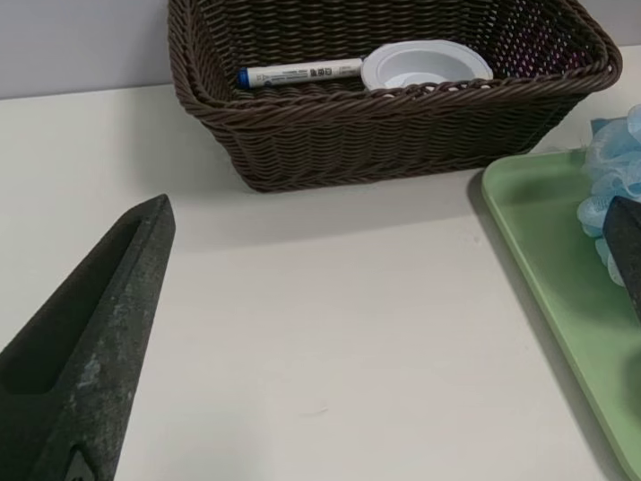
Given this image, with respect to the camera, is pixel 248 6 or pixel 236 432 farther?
pixel 248 6

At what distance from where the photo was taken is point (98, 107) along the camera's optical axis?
0.508 metres

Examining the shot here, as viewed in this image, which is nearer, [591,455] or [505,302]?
[591,455]

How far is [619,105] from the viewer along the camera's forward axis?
507 millimetres

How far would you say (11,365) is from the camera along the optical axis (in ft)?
0.254

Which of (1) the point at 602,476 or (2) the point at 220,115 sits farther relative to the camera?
(2) the point at 220,115

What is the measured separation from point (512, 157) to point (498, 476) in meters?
0.236

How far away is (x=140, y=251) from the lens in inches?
3.93

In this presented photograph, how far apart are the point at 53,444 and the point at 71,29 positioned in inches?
19.27

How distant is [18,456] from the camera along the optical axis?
65mm

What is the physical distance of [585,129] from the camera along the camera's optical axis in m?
0.481

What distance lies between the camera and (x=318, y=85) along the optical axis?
513 millimetres

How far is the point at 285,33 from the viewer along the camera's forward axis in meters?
0.493

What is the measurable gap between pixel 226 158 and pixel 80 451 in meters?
0.396

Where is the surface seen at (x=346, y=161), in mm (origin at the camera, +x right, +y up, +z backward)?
(19, 55, -407)

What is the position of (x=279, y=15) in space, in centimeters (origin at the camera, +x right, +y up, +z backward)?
(-3.4, 18.9, -48.2)

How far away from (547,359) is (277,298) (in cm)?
16.7

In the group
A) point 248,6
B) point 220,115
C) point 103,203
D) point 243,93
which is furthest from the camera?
point 243,93

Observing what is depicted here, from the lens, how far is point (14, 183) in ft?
1.458

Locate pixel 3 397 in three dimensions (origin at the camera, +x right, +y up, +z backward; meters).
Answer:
(-0.039, -0.019, -0.073)

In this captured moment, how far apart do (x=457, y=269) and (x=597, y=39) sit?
18.6 centimetres

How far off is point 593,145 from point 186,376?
11.26 inches

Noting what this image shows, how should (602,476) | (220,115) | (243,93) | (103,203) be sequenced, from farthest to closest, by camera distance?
(243,93), (103,203), (220,115), (602,476)
